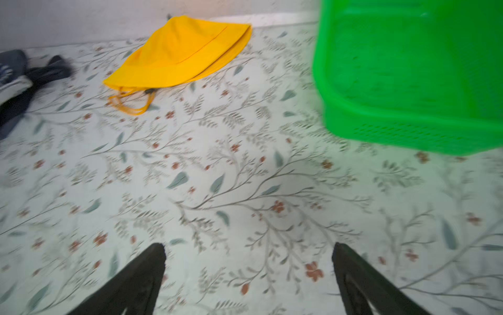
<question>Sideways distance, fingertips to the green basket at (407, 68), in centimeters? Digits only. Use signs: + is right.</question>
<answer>27.6</answer>
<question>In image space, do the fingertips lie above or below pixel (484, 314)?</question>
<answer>above</answer>
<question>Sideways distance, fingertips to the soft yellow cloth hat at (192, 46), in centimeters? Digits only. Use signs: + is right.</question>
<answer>-12.8</answer>
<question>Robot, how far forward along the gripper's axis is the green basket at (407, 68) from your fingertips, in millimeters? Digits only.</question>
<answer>278</answer>
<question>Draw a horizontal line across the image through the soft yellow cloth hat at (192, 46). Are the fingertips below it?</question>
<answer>yes</answer>
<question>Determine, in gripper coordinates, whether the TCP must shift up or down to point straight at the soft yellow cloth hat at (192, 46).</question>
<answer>up</answer>
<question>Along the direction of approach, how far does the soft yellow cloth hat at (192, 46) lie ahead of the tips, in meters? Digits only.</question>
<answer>0.380</answer>
